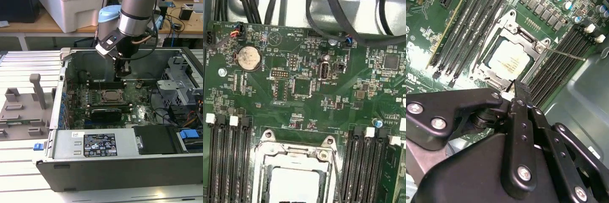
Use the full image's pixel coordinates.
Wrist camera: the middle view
How far is point column 240, row 141 to the green motherboard at column 329, row 86? Use a full sentence. Measured point to point, point column 240, row 141 and the green motherboard at column 329, row 86 are 9 cm apart.
Please determine how far apart point column 207, row 57 and point column 256, row 123 are. Use a full sentence. The straight-line distance between point column 207, row 57 and point column 256, row 123 is 7 cm.
Distance of the green motherboard at column 329, row 86 from camera < 30 cm? Write 1 for yes and 0 for no. 1
Distance of point column 240, row 141 from the lens? Use a full sentence. The distance between the lens and point column 240, row 141 is 23 cm.
Distance of point column 381, row 165 relative to point column 225, row 80? Use a full sentence. A string stretched from point column 225, row 80 to point column 381, row 165 would measure 16 cm.
